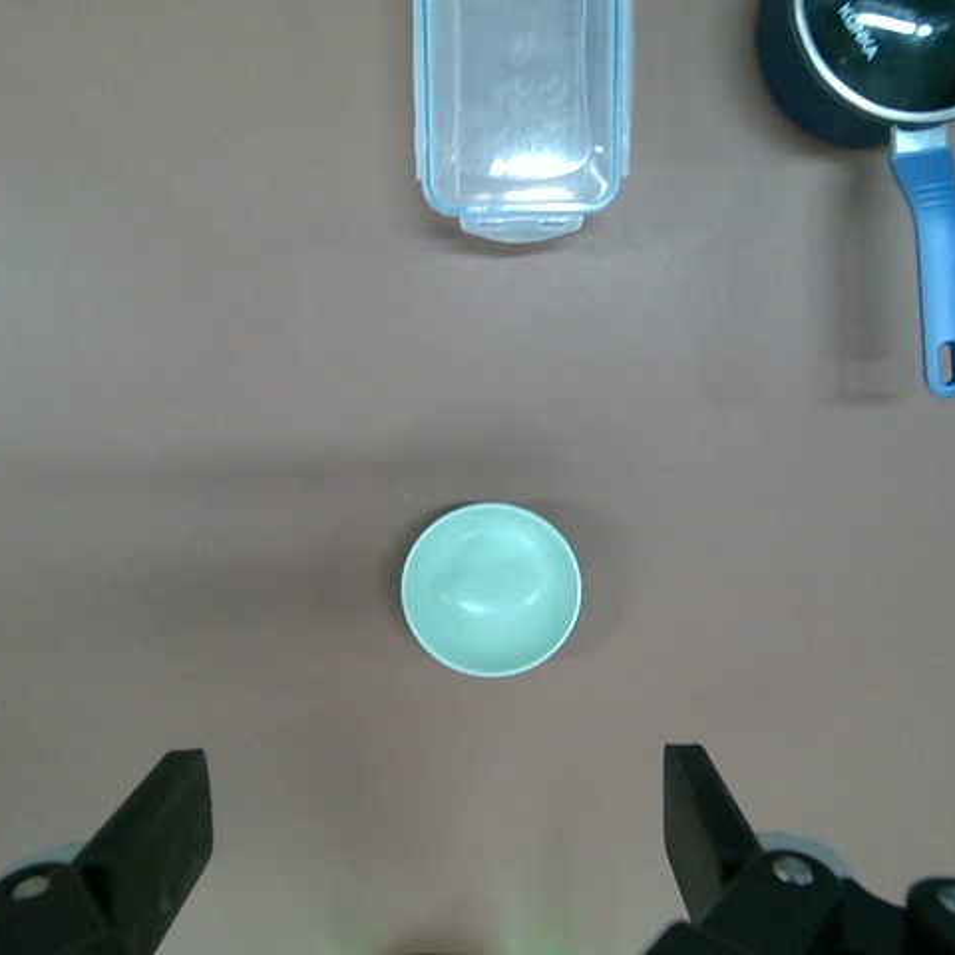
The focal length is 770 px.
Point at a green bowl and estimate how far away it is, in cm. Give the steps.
Pixel: (490, 587)
Edges: (402, 589), (579, 589)
Span in pixels = 579 - 402 = 177 px
Actual span: about 13.6 cm
Distance from the camera = focal length * actual span / span in pixels = 770 * 13.6 / 177 = 59.2 cm
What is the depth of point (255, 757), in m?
0.649
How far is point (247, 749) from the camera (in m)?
0.648
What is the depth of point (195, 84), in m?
0.559
